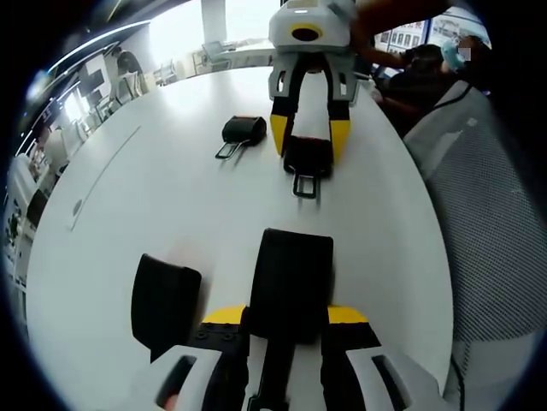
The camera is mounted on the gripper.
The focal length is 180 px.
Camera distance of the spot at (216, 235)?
154mm
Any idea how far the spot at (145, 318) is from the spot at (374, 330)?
175mm
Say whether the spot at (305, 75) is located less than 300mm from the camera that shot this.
no
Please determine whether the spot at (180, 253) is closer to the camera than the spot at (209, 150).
yes
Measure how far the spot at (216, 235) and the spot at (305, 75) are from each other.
517mm
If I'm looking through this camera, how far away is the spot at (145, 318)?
89mm
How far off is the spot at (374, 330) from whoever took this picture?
110mm
